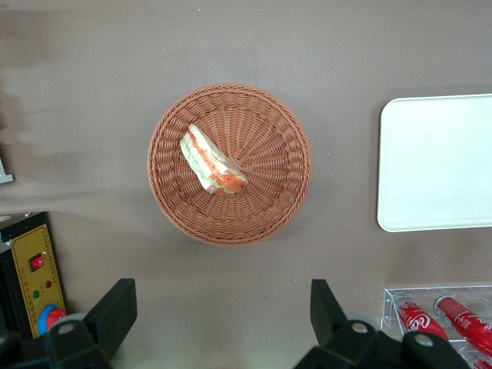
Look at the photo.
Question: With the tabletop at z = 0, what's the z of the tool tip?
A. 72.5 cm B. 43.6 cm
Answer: B

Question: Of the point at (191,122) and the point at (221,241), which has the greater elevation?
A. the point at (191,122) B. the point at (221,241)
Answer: B

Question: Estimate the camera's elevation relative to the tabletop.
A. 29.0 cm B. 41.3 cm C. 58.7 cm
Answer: C

